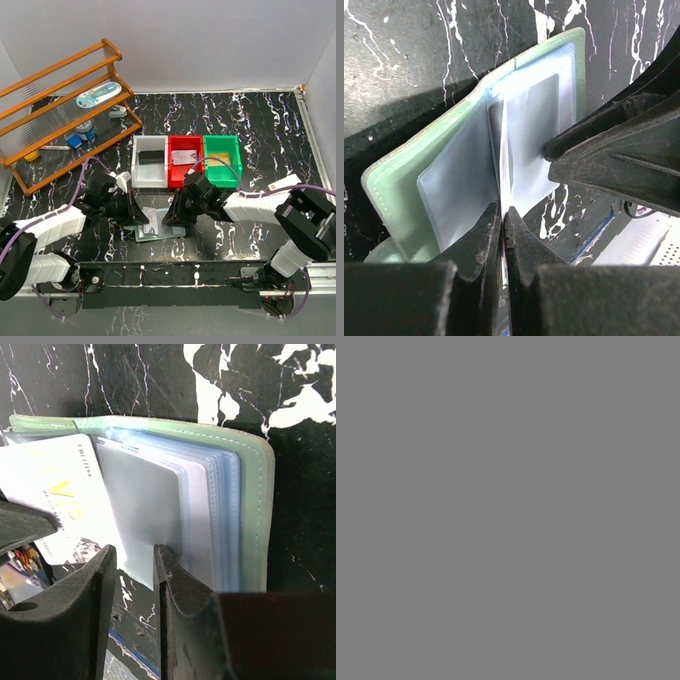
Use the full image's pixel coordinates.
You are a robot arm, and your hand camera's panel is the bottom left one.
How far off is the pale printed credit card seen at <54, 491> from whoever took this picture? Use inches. Around 6.1 inches
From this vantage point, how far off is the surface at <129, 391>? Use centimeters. Around 12.9 centimeters
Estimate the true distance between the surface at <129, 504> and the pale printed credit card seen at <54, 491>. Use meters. Around 0.040 meters
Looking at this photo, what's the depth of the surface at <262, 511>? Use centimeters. Around 10.4 centimeters
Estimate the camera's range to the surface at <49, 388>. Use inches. Around 6.6 inches
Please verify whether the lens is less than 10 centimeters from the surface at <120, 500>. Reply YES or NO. NO
